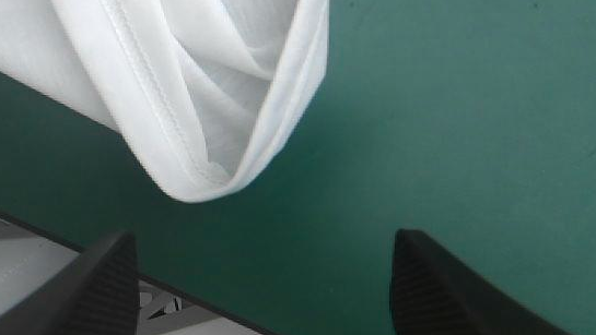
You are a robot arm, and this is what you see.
> Question for the scene: gripper goes 3.2cm ahead in its facing direction — is the T-shirt @ x=224, y=99 still beyond it?
(1) Yes
(2) No
1
> So if I just push forward from here, do I pass within 0.97cm of the T-shirt @ x=224, y=99?
(1) Yes
(2) No
2
